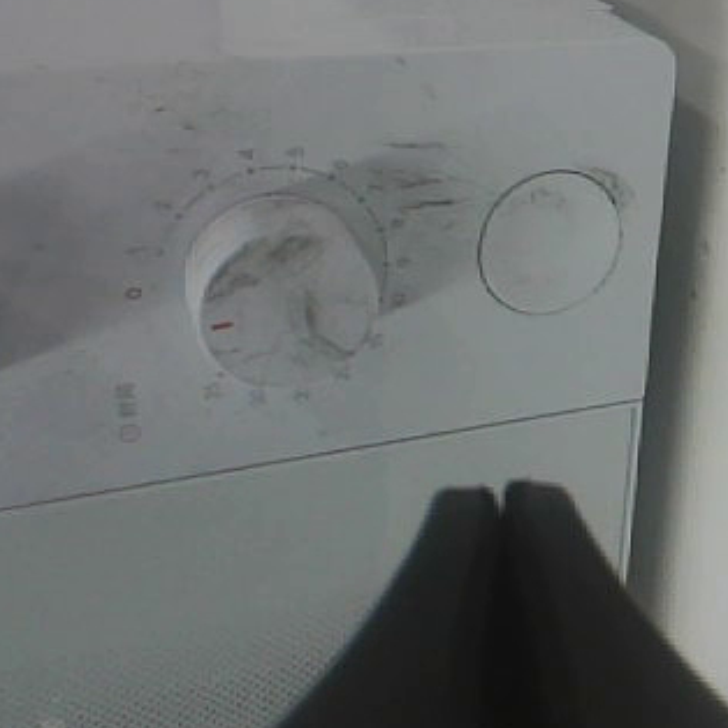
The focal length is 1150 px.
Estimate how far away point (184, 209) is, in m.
0.232
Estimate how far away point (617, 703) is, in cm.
7.7
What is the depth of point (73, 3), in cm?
26.5
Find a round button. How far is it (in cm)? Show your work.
Position in the image: (552, 244)
Endpoints: (549, 172), (549, 314)
Size in pixels = 314 - 172 = 142 px
True size: about 3.4 cm
Distance from the camera = focal length * true size / size in pixels = 1150 * 3.4 / 142 = 27.5 cm
